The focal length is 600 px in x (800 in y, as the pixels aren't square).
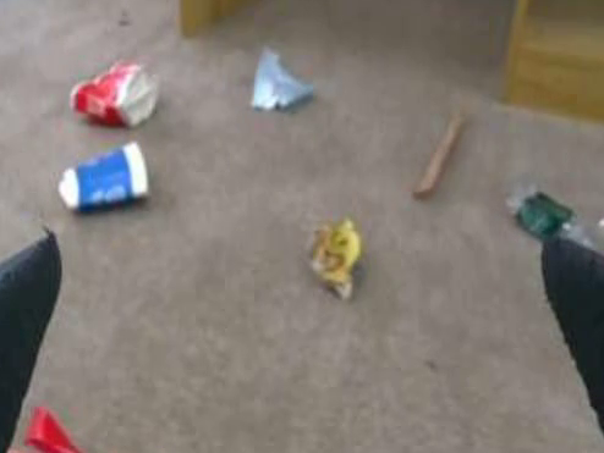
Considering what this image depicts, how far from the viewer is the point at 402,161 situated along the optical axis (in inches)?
38.80

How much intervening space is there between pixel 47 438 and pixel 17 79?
0.815 meters

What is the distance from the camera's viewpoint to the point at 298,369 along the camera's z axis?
655 millimetres

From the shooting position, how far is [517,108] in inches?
44.91

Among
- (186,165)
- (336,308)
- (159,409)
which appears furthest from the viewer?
(186,165)

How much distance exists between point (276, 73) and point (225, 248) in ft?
1.286

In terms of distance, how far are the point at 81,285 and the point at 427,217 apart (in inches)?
19.12

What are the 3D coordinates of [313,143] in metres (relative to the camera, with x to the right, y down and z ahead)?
(0.016, -0.105, 1.015)

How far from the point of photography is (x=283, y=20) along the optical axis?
1.437m

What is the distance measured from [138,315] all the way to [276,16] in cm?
89.0

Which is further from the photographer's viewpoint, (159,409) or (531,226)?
(531,226)

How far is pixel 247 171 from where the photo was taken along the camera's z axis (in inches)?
37.09

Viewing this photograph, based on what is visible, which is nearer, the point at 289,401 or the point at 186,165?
the point at 289,401

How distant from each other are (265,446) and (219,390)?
7.8 centimetres

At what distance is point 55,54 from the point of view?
1250 millimetres

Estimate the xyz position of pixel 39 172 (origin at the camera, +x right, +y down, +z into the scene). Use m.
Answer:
(-0.420, -0.065, 0.916)

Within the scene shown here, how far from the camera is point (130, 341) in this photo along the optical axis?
0.671 metres

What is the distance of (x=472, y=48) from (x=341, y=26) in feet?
0.974

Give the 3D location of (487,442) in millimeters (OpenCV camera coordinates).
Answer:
(183, 163, 601)

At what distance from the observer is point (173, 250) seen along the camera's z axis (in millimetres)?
792

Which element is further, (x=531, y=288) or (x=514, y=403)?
(x=531, y=288)

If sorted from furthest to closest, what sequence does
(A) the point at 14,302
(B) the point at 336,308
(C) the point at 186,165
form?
(C) the point at 186,165
(B) the point at 336,308
(A) the point at 14,302

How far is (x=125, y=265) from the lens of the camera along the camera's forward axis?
30.15 inches
